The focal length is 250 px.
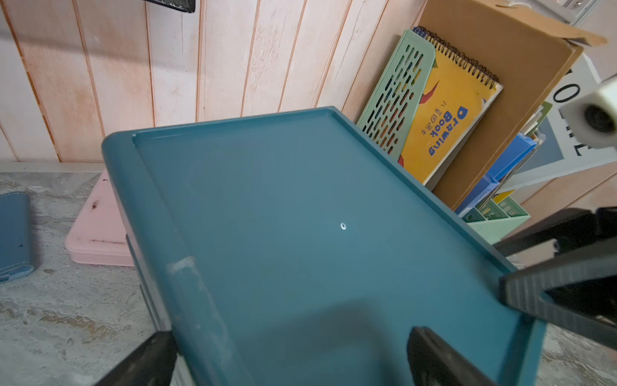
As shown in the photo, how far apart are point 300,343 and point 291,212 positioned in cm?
6.0

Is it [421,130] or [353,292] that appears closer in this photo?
[353,292]

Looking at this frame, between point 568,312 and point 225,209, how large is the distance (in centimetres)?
16.8

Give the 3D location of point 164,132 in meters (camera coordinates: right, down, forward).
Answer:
(-0.087, -0.034, 0.144)

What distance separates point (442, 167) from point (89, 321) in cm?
48.1

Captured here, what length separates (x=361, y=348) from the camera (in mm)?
97

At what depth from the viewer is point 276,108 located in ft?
1.52

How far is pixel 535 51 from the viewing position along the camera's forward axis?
274mm

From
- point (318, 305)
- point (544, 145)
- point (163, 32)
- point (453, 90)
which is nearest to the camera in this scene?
point (318, 305)

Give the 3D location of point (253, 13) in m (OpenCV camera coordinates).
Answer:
(-0.079, -0.239, 0.351)

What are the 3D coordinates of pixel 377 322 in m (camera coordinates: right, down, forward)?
(0.029, 0.052, 0.107)

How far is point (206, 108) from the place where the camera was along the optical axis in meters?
0.41

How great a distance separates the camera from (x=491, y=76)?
0.32 meters

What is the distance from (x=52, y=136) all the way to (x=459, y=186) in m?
0.60

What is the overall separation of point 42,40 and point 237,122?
31.1 cm

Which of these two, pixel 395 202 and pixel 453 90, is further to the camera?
pixel 453 90

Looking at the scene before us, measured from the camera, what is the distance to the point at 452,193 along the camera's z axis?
15.34 inches

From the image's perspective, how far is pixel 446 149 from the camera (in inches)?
14.38

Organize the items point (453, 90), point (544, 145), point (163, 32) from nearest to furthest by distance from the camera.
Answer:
point (163, 32) → point (453, 90) → point (544, 145)

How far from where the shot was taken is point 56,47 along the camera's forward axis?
11.25 inches

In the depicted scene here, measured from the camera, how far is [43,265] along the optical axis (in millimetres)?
255

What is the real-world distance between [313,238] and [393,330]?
5.1cm

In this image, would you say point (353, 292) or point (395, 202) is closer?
point (353, 292)
